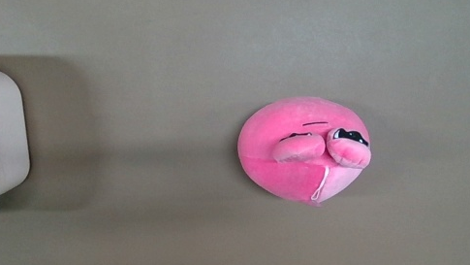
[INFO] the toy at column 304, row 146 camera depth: 433 mm
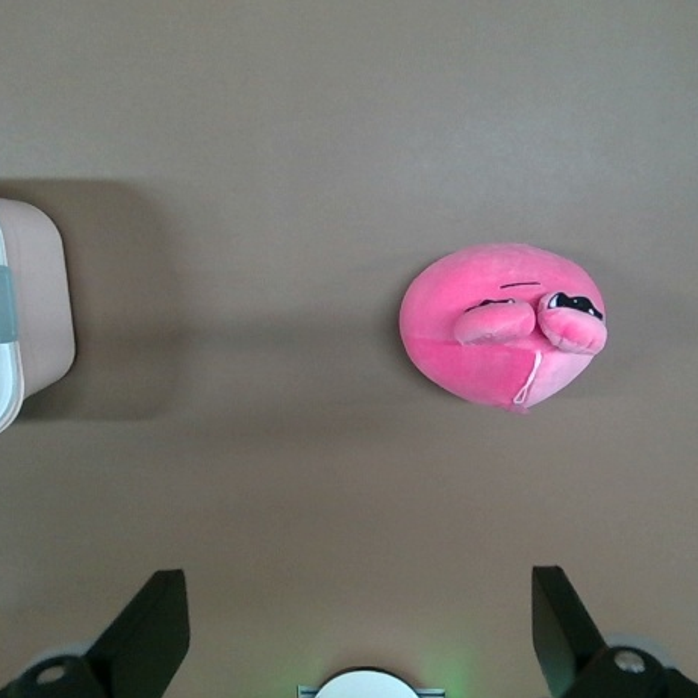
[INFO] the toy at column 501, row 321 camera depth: 436 mm
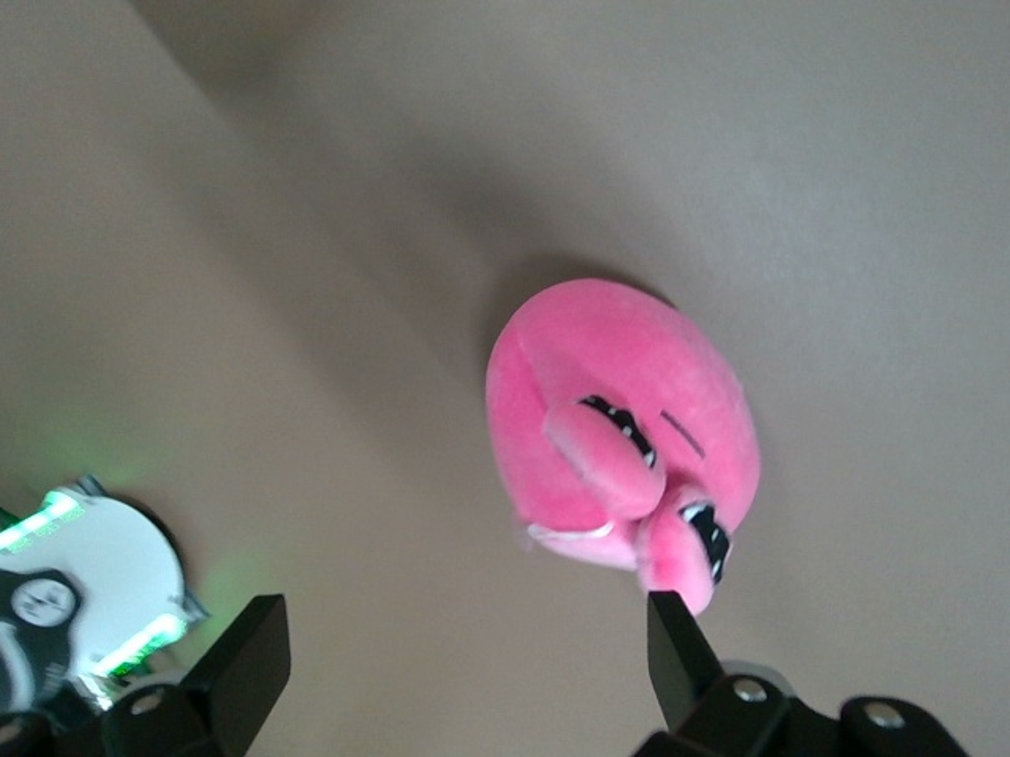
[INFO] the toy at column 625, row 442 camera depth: 262 mm
